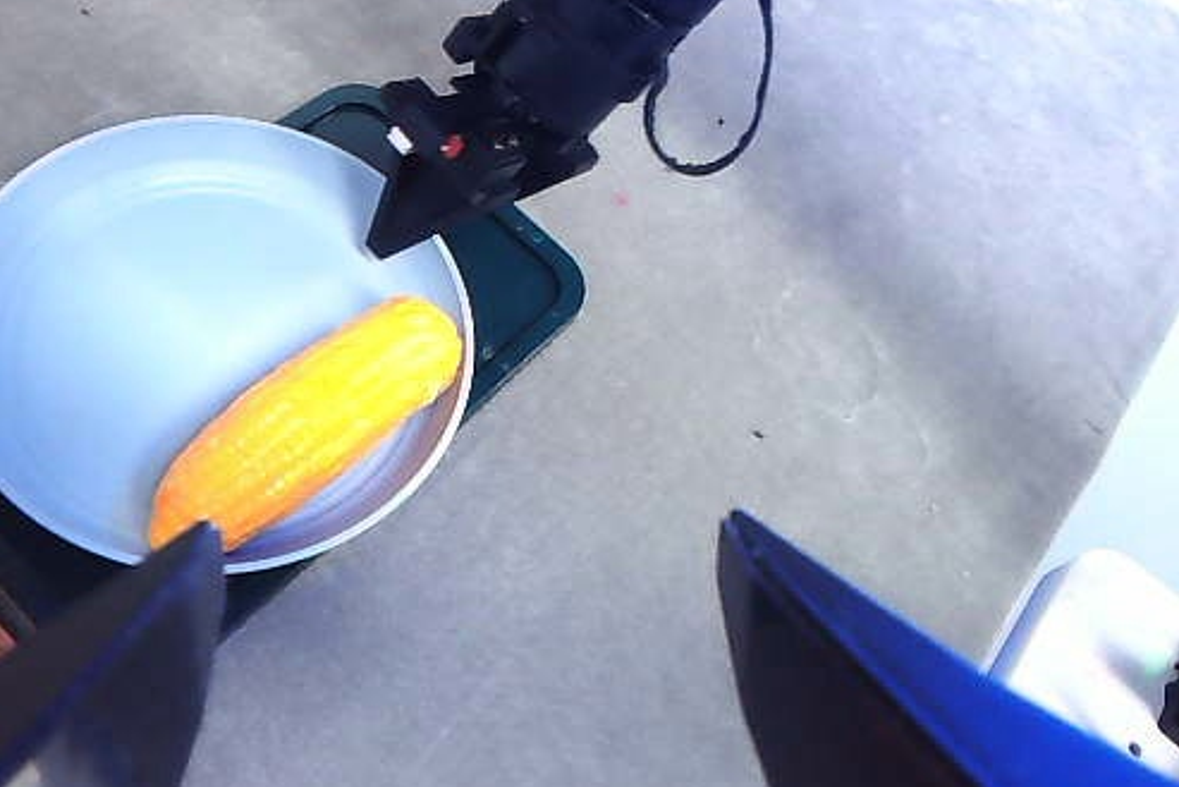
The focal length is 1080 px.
To pick up the corn @ x=309, y=422, how wide is it across?
Answer:
4.6 cm
What's the as-the-crow-flies distance from the corn @ x=309, y=422 to the plate @ x=99, y=309?
Answer:
11.3 cm
At what distance from the camera does the plate @ x=99, y=309 appear?
Answer:
44.6 cm
How long is the corn @ x=309, y=422 physically?
Answer:
13.7 cm
